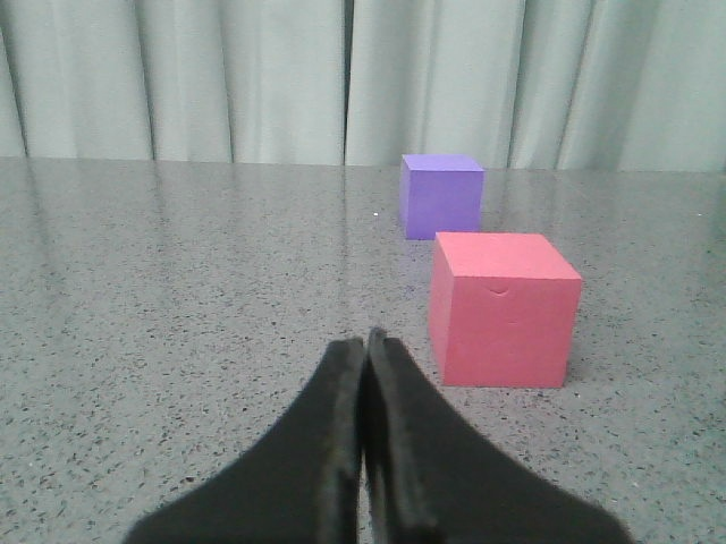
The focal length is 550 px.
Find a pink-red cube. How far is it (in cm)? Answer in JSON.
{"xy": [505, 289], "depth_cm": 25.3}
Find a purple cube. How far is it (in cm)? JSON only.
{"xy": [442, 186], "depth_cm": 44.8}
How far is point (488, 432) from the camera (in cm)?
24.2
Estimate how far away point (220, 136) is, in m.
0.698
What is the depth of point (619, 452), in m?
0.233
